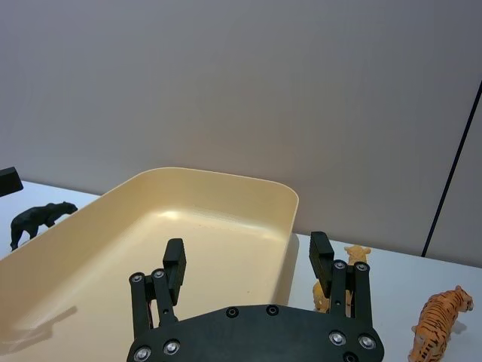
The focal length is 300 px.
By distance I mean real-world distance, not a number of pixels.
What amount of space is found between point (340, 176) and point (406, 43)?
0.177 metres

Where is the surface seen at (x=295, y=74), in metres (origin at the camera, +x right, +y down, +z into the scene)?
(0.068, -0.136, 0.378)

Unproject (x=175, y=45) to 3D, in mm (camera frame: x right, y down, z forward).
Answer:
(-91, -185, 403)

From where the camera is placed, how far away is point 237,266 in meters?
0.388

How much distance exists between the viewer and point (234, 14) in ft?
1.211

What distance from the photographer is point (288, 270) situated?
38.6 cm

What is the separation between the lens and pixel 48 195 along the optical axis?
0.537 m

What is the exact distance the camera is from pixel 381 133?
14.83 inches

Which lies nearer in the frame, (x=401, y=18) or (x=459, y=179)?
(x=401, y=18)

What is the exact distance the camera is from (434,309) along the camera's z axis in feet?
0.886

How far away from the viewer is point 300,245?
43.4 centimetres

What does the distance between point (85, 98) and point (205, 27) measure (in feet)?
0.764

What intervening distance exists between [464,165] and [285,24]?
0.927ft

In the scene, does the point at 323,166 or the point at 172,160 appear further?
the point at 172,160

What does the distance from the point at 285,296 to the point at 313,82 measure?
266 millimetres

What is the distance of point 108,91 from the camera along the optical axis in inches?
18.02

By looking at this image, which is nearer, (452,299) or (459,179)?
(452,299)
